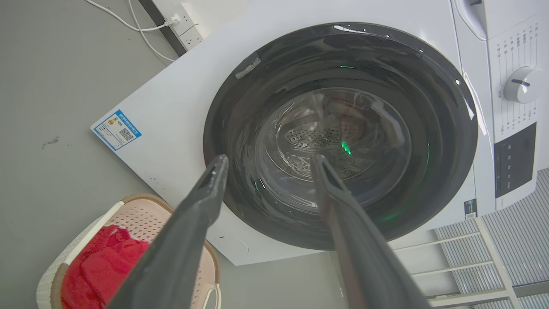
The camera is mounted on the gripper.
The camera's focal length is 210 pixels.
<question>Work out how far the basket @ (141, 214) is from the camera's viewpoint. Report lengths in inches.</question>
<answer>18.3 in</answer>
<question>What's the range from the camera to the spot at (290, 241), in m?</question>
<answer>0.532 m</answer>
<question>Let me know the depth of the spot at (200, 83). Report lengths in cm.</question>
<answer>38.4 cm</answer>
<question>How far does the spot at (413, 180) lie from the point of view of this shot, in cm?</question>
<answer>41.0 cm</answer>
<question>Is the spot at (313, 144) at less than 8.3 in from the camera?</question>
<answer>no</answer>
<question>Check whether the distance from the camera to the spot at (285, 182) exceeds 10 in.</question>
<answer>yes</answer>
